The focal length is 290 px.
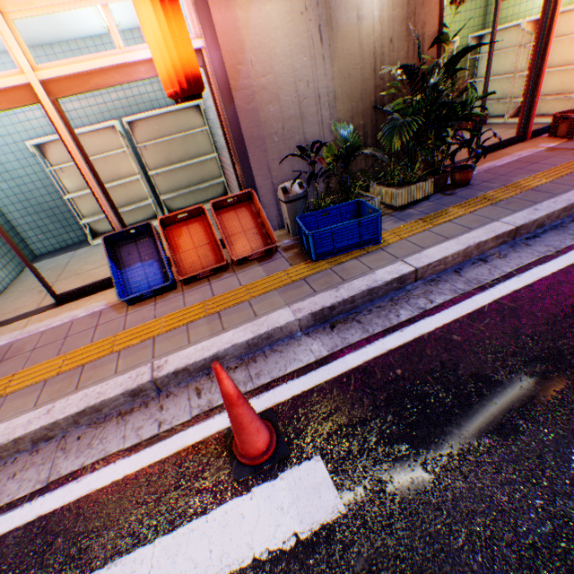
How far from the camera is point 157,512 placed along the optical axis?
71.5 inches

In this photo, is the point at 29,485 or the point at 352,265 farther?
the point at 352,265

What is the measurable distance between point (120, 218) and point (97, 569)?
3.54 meters

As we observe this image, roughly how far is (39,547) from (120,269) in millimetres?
2760

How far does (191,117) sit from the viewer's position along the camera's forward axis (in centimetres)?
595

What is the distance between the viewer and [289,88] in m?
3.76

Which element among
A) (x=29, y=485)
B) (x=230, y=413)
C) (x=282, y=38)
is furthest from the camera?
(x=282, y=38)

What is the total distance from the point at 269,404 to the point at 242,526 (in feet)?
2.54

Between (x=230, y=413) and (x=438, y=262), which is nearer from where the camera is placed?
(x=230, y=413)

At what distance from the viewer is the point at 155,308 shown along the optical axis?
3434 millimetres

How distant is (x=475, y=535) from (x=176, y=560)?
159cm

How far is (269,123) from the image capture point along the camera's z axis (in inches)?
152

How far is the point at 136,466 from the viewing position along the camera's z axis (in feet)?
6.86

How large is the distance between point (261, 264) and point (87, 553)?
295 centimetres

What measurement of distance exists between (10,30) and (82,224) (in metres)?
4.17

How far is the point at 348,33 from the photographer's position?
3.71 meters

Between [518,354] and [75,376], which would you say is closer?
[518,354]

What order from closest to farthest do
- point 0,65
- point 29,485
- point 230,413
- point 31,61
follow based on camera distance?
point 230,413, point 29,485, point 31,61, point 0,65

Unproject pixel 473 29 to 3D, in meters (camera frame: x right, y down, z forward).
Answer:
(4.74, -6.57, 7.31)

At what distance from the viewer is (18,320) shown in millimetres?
3916

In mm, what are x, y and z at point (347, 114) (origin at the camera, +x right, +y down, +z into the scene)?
(880, -2510, 4172)

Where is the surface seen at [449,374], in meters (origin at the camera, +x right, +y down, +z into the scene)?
(1.23, 0.66, 2.18)

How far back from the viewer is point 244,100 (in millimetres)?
3643
